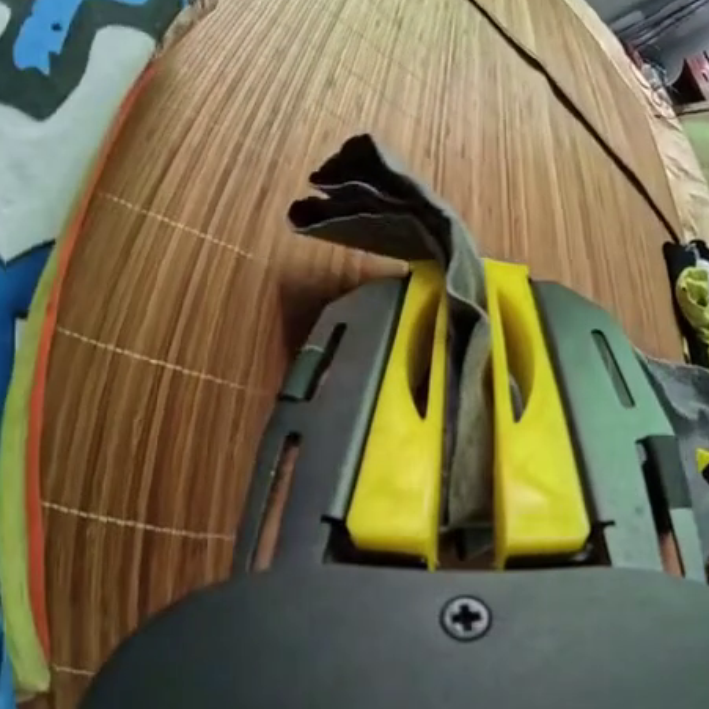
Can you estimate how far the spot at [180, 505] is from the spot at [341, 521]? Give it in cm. roughly 17.1 cm
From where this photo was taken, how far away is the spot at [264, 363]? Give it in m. roughly 0.255 m
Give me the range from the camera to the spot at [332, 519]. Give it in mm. roughly 71 mm
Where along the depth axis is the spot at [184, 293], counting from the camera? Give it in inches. roughly 9.3 in
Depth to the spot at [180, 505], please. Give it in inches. roughly 8.3 in
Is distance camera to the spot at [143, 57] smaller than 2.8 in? no
